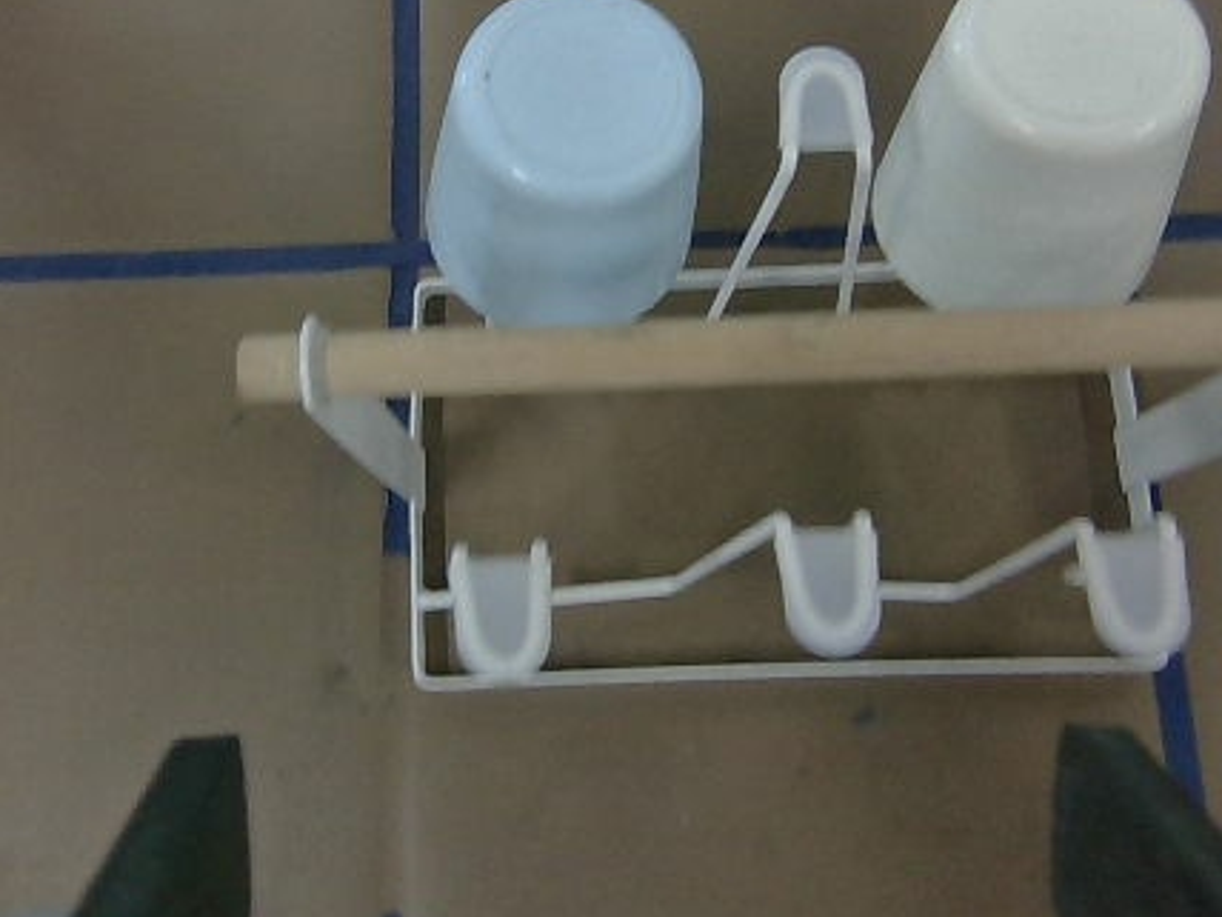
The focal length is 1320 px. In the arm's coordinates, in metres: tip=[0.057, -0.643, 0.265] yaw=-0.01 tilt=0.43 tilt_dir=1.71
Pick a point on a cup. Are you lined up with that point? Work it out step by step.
Cup: at (561, 198)
Where the gripper would land: (647, 751)
Gap right in the picture ≈ -0.015 m
Gap up in the picture ≈ 0.117 m
Picture right, in the arm's axes = (cos(yaw), sin(yaw)) = (cos(-0.01), sin(-0.01)) = (1.000, -0.010)
Picture up, in the arm's axes = (-sin(yaw), cos(yaw)) = (0.010, 1.000)
Move = gap right × picture right + gap up × picture up = -0.015 × (1.000, -0.010) + 0.117 × (0.010, 1.000) = (-0.014, 0.117) m
Target = tip + move = (0.057, -0.643) + (-0.014, 0.117) = (0.043, -0.526) m
Distance to move = √((-0.014)² + 0.117²) = 0.118 m
Lined up (within 0.02 m)? 0.118 ≥ 0.02, so no
